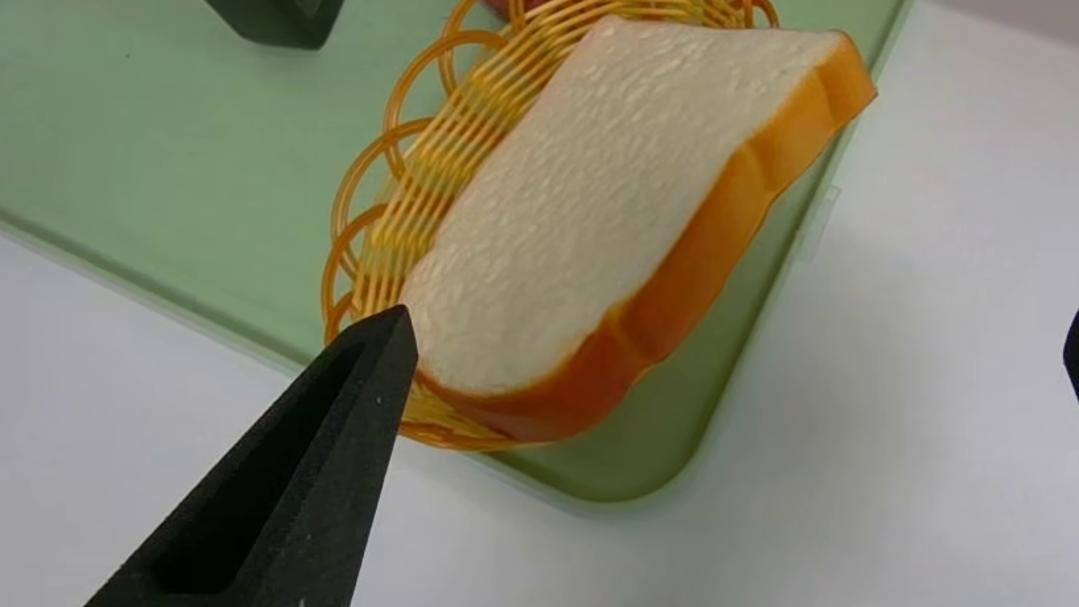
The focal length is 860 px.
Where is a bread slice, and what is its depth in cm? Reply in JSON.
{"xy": [600, 223], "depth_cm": 22.6}
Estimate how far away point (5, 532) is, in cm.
30.6
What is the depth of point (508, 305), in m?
0.230
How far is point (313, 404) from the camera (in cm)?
9.6
